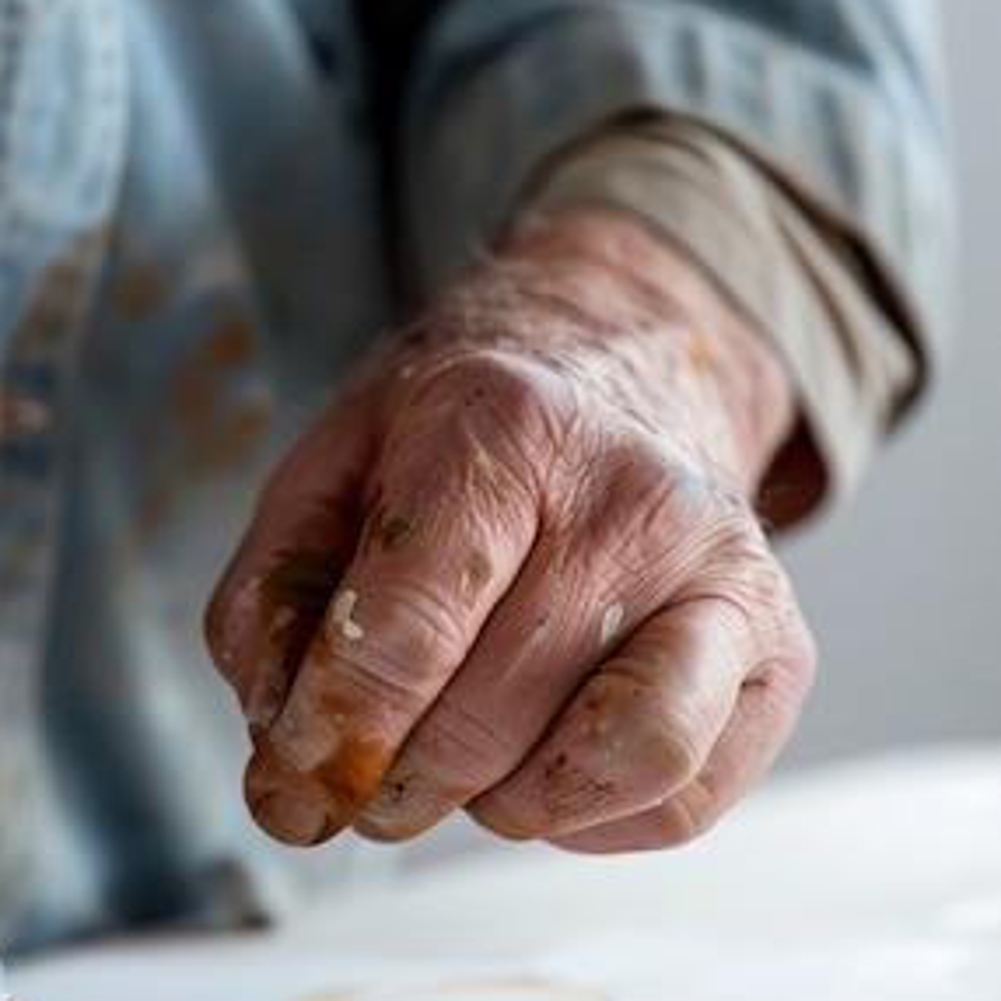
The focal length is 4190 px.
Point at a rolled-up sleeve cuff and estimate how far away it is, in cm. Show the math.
Position in the image: (722, 201)
Edges: (477, 82), (946, 313)
Size in pixels = sqrt((946 - 477)^2 + (313 - 82)^2) = 523 px
Physical size ≈ 12.9 cm
Distance from the camera = focal length * physical size / size in pixels = 4190 * 12.9 / 523 = 103.3 cm
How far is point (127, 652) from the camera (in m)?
1.03
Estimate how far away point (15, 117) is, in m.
0.95
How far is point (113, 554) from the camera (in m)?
1.02
